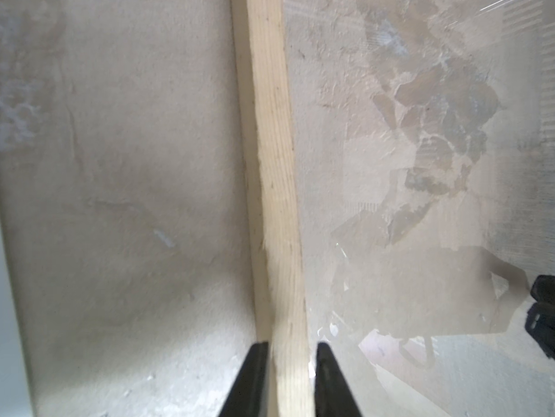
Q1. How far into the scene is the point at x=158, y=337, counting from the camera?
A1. Roughly 118 mm from the viewpoint.

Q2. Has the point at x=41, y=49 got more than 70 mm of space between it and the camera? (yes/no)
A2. yes

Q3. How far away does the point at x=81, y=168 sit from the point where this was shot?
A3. The depth is 106 mm.

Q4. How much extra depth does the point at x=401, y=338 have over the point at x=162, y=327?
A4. Estimated 43 mm.

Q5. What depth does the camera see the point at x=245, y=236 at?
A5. It's about 128 mm away.

